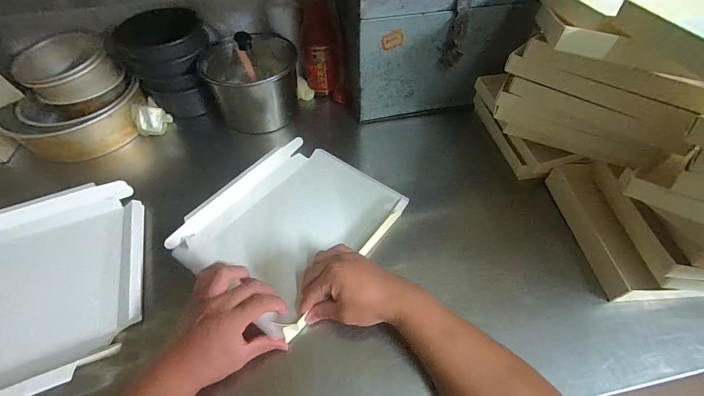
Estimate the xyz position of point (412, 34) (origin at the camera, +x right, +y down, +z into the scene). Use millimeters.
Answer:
(105, -286, 554)

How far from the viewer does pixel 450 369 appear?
343 mm

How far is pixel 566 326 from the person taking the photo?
42.7cm

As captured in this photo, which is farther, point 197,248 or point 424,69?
point 424,69

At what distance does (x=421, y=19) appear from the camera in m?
0.538

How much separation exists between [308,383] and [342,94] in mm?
582

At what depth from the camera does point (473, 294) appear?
46.6 centimetres

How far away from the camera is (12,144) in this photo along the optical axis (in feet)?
2.060

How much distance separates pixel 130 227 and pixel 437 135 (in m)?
0.654

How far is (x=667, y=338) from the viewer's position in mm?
422

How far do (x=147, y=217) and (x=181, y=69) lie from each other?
1.017 feet

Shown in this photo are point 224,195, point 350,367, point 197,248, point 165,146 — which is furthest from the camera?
point 165,146

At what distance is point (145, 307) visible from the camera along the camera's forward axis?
458 millimetres

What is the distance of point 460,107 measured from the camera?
735mm

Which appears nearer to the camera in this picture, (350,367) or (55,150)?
(350,367)

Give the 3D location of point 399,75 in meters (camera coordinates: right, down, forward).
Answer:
(0.093, -0.239, 0.620)

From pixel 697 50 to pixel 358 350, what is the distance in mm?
472

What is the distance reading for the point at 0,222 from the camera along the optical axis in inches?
20.45

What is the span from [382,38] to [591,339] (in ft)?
1.795

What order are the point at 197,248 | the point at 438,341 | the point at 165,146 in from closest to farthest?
the point at 438,341
the point at 197,248
the point at 165,146

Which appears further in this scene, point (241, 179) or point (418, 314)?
point (241, 179)

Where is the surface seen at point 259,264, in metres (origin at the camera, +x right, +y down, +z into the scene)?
(-0.143, 0.103, 0.493)

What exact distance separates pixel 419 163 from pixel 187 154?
539 millimetres
